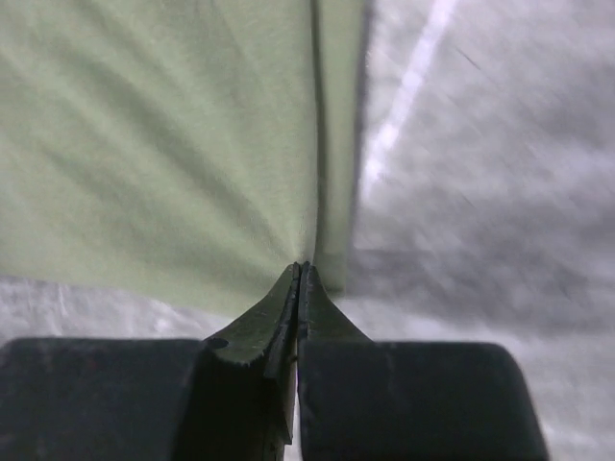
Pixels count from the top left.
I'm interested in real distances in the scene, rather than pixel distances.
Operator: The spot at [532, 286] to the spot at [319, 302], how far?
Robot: About 9.2 centimeters, straight-line.
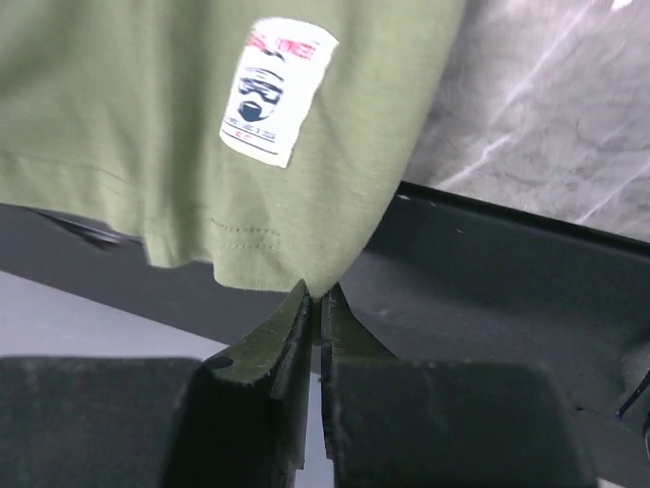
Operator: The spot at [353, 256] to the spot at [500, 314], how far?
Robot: About 7.8 centimeters, straight-line.
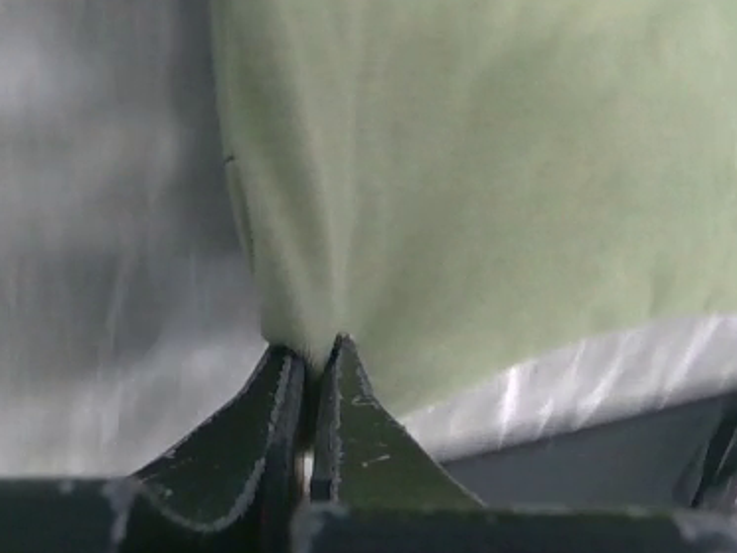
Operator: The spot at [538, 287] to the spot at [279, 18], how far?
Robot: About 12.1 centimeters, straight-line.
